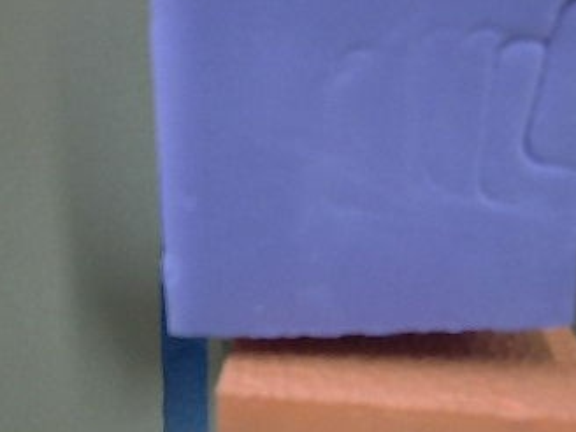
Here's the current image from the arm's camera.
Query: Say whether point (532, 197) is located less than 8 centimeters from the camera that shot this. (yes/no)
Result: No.
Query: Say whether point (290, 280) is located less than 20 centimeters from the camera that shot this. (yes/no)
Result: Yes.
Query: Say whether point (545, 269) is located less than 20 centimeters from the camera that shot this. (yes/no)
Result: Yes.
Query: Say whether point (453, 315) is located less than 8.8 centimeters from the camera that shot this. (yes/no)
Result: No.
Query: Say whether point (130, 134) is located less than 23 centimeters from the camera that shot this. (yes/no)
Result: Yes.
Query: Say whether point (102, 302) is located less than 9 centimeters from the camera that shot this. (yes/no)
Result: No.
